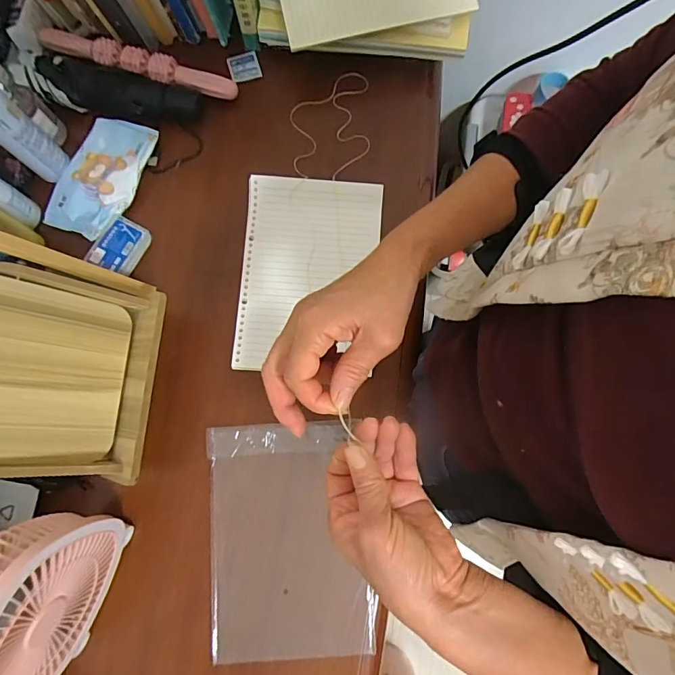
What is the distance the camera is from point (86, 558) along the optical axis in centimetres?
43.3

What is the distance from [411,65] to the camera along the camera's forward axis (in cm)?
61.9

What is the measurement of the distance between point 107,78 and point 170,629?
678 millimetres

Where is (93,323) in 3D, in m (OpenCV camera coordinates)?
(-0.262, -0.015, 0.470)

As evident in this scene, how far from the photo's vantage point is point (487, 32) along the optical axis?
74.1 cm

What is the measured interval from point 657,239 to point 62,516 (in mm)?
536

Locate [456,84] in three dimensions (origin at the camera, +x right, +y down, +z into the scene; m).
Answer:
(0.233, -0.493, 0.855)

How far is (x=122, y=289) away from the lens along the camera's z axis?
0.517 m

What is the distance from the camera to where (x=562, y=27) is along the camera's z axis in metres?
0.719

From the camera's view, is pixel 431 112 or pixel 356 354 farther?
pixel 431 112

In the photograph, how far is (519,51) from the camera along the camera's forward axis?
76.7 centimetres

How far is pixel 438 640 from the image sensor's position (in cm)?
25.5

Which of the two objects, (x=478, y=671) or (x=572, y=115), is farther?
(x=572, y=115)

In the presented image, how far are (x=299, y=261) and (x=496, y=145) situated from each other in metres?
0.304

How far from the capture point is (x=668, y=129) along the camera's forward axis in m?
0.189

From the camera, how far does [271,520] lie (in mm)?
525

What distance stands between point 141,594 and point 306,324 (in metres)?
0.433

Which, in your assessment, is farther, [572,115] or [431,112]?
[431,112]

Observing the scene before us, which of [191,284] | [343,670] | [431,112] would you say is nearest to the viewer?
[343,670]

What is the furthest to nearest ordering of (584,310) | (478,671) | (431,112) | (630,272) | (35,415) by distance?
(431,112) > (35,415) > (478,671) > (584,310) > (630,272)

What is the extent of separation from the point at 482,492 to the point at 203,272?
17.10 inches

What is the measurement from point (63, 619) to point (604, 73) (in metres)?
0.664

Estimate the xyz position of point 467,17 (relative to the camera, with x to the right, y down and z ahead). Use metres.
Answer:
(0.167, -0.412, 0.565)
